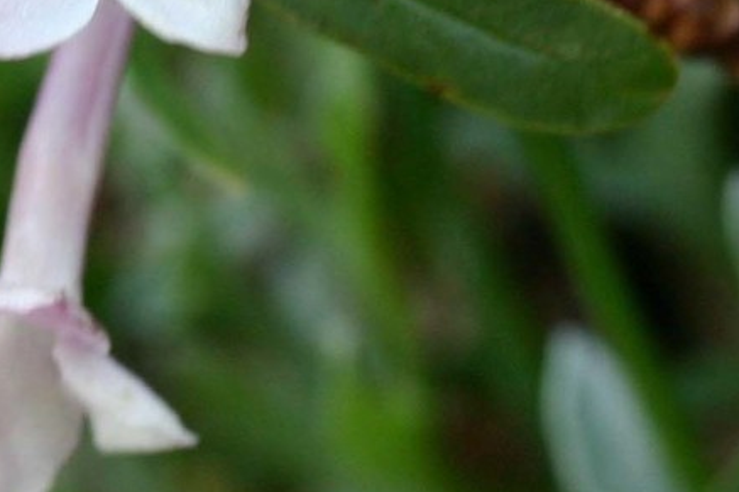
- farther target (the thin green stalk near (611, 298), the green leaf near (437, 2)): the thin green stalk
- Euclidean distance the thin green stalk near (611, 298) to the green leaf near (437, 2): 3 cm
